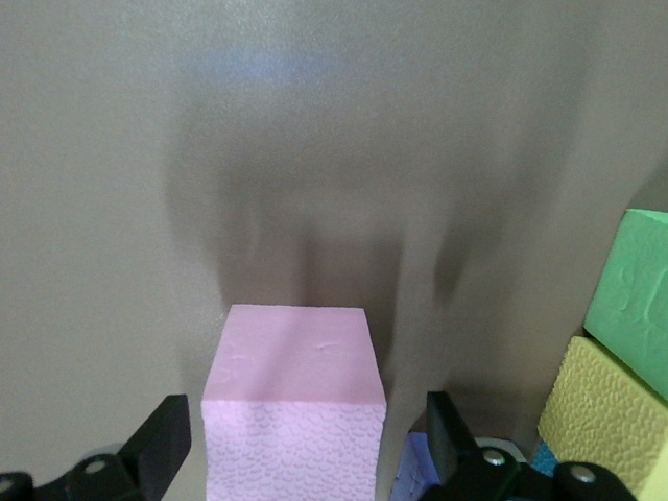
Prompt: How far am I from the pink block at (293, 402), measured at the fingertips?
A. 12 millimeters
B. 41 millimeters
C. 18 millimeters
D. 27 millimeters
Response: B

